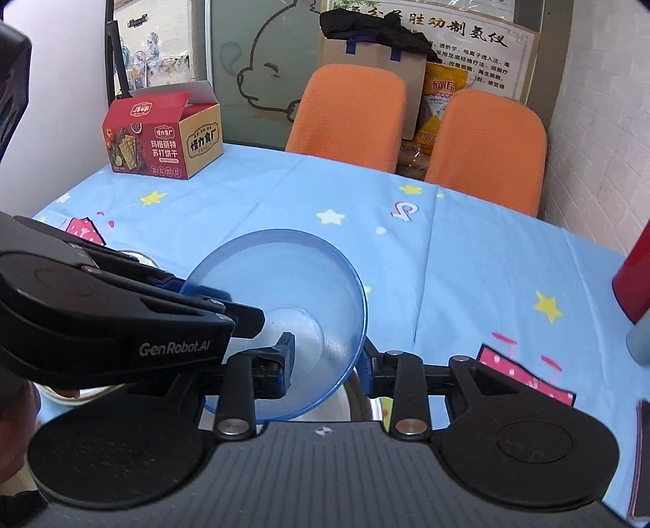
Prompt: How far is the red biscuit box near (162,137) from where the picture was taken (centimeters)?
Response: I'd say 43.2 cm.

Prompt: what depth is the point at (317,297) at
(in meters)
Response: The camera is 0.151 m from the point at (317,297).

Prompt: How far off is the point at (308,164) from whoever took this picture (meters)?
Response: Roughly 0.528 m.

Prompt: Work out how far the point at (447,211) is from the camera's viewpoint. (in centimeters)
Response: Roughly 43.7 cm from the viewpoint.

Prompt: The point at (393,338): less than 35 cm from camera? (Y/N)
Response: Y.

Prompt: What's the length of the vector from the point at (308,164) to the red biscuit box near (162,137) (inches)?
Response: Straight line: 10.5 in.

